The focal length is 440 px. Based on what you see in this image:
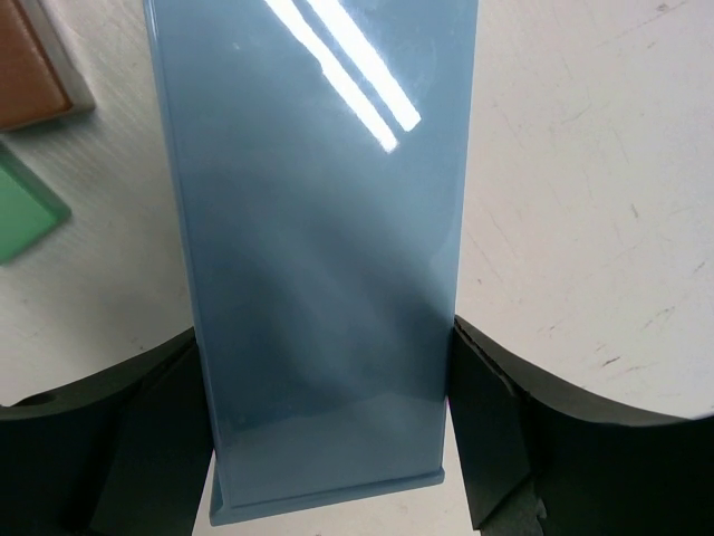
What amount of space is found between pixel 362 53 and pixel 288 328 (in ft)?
0.220

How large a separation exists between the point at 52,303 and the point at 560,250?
9.19 inches

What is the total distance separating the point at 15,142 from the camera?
0.467 ft

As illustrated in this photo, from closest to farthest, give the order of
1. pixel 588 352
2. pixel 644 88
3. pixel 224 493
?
pixel 224 493
pixel 644 88
pixel 588 352

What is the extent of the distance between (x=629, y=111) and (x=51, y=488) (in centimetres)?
25.8

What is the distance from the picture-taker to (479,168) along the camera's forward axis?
7.81 inches

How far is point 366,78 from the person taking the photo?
0.096 metres

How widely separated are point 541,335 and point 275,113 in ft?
0.684

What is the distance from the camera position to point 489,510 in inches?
3.89

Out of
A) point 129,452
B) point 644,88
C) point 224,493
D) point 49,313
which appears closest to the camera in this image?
point 129,452

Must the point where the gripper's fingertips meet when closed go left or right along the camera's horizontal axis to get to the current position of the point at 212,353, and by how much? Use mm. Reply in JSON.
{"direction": "left", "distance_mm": 30}

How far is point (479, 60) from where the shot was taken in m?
0.181

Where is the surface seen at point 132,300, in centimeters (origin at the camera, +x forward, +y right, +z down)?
(17.2, -8.9, 1.0)

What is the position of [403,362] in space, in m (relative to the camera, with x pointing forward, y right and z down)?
(0.124, 0.013, 0.025)

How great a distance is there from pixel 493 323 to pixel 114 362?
0.181 metres

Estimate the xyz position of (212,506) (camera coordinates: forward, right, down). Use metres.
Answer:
(0.127, -0.043, 0.068)

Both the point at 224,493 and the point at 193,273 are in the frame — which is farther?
the point at 224,493

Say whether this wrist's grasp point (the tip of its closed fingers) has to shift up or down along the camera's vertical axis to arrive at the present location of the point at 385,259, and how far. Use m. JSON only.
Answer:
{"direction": "up", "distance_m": 0.020}

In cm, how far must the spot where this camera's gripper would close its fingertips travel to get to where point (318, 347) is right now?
3.4

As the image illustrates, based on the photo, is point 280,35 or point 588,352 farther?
point 588,352

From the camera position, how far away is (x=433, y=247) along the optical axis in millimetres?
115

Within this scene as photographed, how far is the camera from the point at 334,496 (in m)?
0.135

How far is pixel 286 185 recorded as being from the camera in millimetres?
100

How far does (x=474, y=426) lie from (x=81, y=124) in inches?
6.15

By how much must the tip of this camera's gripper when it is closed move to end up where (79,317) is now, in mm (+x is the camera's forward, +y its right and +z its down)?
(18, -101, 0)

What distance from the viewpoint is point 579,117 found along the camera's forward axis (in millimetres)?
205

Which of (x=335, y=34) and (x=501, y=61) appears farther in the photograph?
(x=501, y=61)
